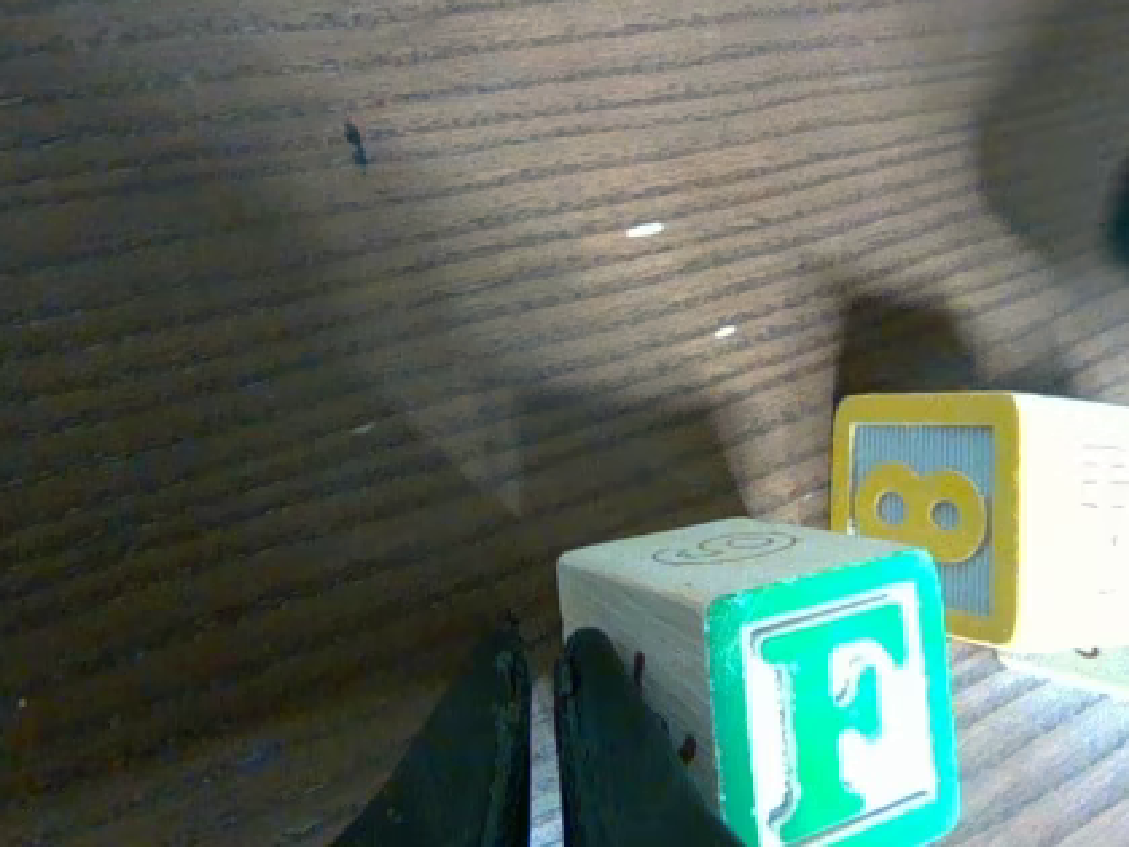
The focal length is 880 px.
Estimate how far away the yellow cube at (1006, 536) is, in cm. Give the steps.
Real size: about 2.9 cm
Edge pixels: (1006, 393), (1006, 646)
Apparent size = 646 - 393 = 253 px
Distance from the camera = focal length * real size / apparent size = 880 * 2.9 / 253 = 10.1 cm
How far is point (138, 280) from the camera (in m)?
0.088
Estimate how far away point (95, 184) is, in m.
0.087
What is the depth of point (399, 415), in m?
0.099
